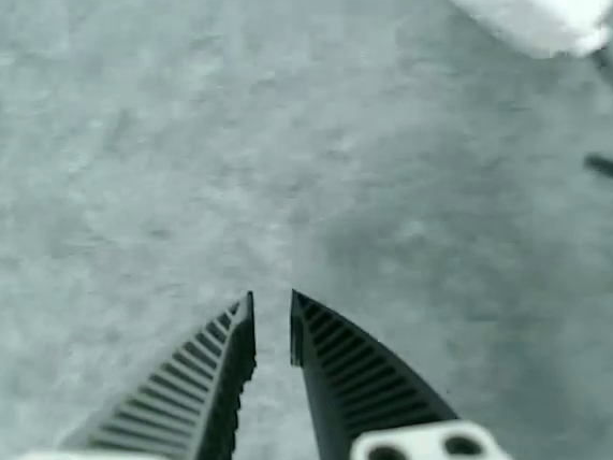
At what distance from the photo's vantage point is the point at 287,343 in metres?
0.172

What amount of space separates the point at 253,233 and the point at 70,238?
0.065 m

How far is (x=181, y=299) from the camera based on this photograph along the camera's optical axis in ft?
0.563

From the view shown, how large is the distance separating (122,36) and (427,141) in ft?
0.364

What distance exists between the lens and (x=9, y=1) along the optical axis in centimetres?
16.6

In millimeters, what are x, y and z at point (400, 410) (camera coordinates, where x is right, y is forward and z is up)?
(16, 86, -31)

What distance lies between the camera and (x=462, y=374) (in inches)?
6.95

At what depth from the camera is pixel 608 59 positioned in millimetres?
159

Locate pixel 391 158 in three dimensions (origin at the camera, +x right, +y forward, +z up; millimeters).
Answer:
(30, 170, 25)

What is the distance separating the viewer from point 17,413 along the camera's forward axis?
6.75 inches

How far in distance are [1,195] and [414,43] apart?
0.500ft

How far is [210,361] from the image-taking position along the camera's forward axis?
0.097 metres

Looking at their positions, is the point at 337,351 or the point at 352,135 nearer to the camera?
the point at 337,351

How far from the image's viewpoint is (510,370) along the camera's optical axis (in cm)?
17.7

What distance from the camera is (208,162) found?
170 mm

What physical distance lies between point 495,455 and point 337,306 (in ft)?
0.336

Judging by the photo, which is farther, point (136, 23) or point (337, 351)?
point (136, 23)

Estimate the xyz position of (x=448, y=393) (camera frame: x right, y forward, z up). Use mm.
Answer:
(50, 177, -58)

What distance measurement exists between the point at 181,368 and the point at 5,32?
0.143 meters

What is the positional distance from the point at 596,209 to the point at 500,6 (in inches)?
2.97
